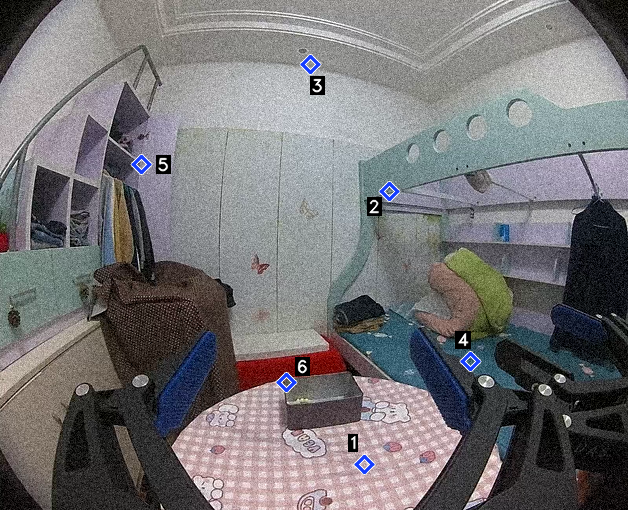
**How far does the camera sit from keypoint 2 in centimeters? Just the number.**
149.9

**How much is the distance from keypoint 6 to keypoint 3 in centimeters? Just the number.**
230.2

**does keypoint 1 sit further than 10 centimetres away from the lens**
Yes

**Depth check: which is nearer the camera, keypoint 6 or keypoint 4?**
keypoint 6

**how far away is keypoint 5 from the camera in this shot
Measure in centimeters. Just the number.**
122.8

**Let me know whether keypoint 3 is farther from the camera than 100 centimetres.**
Yes

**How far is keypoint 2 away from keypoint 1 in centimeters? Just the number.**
150.4

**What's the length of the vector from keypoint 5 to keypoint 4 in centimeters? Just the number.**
235.1

